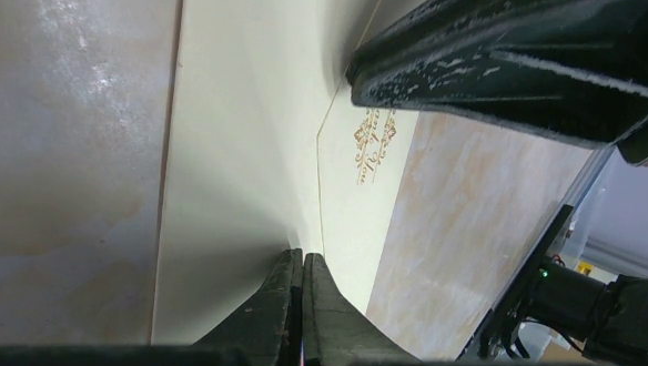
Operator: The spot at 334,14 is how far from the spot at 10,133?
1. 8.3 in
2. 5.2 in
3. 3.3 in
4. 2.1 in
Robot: 3. 3.3 in
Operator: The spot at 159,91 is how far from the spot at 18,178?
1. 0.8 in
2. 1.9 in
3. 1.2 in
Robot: 3. 1.2 in
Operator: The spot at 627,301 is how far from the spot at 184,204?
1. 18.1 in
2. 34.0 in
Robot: 1. 18.1 in
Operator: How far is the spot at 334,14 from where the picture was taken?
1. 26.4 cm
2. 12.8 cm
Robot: 2. 12.8 cm
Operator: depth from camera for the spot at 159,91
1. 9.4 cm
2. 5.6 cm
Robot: 1. 9.4 cm
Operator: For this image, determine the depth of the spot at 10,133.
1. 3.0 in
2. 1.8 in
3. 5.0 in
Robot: 1. 3.0 in
